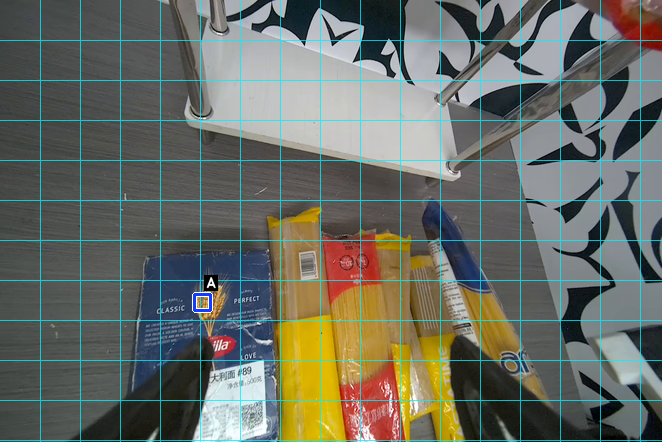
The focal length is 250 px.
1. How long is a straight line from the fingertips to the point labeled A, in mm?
About 229 mm.
